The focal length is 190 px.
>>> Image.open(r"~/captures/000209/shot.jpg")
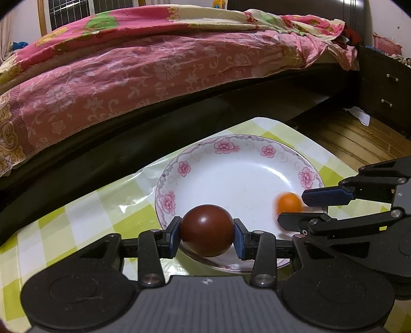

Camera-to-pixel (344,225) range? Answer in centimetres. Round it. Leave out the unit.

9

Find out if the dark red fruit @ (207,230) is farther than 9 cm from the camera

Yes.

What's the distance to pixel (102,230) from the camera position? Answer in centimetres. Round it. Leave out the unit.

19

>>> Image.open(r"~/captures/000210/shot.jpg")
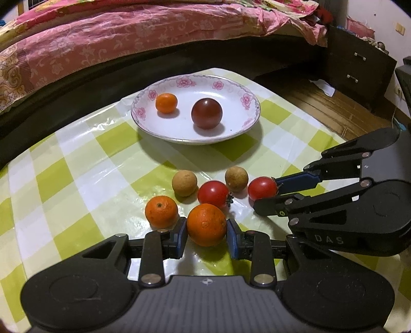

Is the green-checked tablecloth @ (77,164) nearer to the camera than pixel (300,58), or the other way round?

green-checked tablecloth @ (77,164)

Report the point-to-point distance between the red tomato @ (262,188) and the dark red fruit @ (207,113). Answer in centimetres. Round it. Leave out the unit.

12

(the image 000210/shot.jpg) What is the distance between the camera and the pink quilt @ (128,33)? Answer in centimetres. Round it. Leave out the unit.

25

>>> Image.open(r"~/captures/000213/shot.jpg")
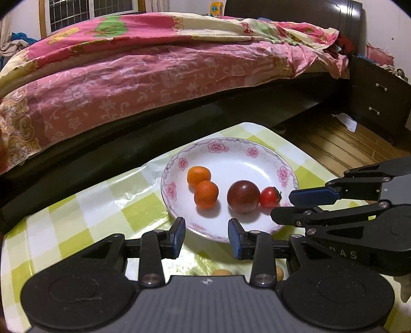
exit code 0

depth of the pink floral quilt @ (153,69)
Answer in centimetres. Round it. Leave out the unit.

27

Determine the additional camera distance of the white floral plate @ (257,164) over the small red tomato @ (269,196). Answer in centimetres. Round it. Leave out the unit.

7

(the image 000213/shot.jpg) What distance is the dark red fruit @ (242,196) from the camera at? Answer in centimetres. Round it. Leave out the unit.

22

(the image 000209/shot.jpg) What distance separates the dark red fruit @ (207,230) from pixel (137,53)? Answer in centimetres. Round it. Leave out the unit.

26

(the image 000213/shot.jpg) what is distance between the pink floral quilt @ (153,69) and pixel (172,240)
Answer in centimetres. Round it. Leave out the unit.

27

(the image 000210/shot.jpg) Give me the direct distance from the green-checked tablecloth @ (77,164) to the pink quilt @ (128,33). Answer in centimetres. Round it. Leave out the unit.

25

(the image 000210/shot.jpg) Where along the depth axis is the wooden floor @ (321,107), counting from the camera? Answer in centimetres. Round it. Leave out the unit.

84

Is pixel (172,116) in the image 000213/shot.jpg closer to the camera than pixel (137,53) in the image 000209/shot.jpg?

No.

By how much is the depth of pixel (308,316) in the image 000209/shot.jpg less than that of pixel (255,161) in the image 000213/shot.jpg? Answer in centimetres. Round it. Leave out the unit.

25

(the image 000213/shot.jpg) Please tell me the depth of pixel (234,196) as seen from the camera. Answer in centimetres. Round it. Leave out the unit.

22

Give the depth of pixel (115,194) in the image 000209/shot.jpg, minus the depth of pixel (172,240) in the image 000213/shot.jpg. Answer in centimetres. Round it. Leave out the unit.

12

